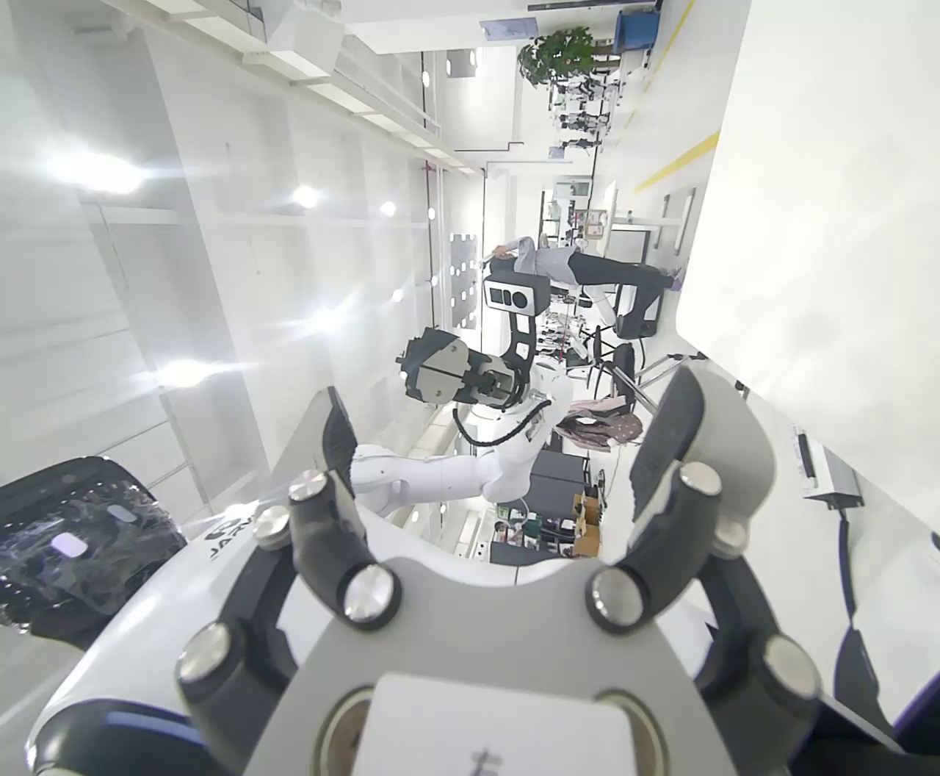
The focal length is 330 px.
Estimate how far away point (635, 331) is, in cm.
280.5
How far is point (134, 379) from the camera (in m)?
2.904
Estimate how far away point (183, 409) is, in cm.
342.5
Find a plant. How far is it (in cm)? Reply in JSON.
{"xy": [562, 55], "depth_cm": 454.1}
